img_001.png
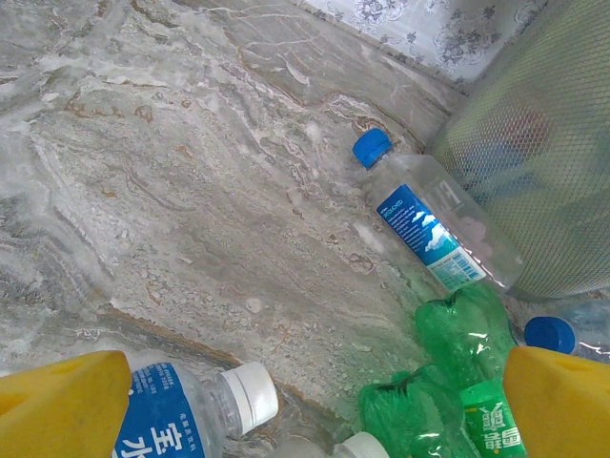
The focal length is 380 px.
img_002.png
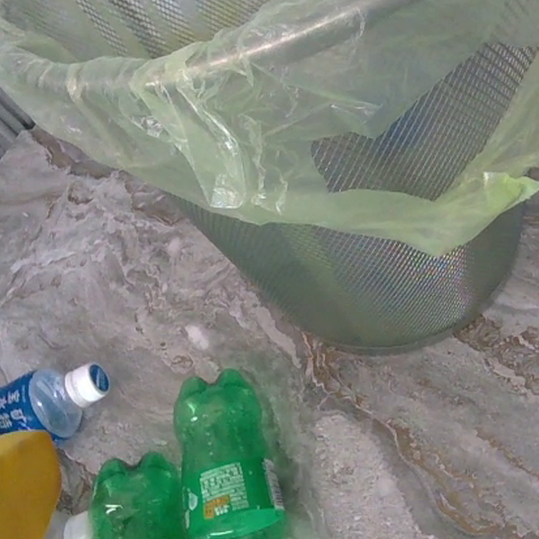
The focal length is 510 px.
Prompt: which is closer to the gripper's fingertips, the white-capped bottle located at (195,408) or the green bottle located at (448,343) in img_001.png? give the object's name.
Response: the white-capped bottle

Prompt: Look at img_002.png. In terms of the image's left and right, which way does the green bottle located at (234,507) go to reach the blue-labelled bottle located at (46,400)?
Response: left

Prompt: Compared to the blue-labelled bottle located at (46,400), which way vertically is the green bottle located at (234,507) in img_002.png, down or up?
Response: down

